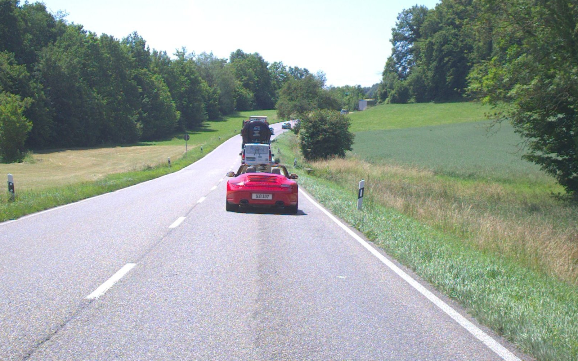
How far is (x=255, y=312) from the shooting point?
11.8m

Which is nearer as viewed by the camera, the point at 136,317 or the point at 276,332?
the point at 276,332

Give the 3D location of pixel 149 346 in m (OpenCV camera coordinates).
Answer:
(-1.08, 1.29, 9.61)

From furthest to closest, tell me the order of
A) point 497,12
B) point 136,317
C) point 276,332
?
point 497,12, point 136,317, point 276,332

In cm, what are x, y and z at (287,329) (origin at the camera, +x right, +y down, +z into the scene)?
(-1, 129, 1074)

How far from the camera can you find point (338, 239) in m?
23.0

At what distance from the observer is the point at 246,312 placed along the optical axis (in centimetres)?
1189

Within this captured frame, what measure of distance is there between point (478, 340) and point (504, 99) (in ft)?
165

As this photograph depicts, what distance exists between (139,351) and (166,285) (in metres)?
4.69

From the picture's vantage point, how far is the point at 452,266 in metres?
15.5

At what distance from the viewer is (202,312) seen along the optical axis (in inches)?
469

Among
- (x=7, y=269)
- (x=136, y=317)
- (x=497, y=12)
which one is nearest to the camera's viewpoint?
(x=136, y=317)

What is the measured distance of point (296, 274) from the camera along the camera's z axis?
15826 millimetres

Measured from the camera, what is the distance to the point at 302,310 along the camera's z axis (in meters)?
12.0

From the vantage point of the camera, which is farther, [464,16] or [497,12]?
[464,16]

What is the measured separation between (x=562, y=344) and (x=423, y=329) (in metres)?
1.86

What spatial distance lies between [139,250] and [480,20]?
46217 millimetres

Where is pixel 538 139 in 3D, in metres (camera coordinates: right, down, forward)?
(13.03, -2.12, 64.60)

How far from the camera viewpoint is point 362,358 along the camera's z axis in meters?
9.33

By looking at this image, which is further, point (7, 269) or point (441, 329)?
point (7, 269)

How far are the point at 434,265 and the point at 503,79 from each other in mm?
45012

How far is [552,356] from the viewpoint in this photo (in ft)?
30.2

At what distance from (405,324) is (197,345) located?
2.45 m
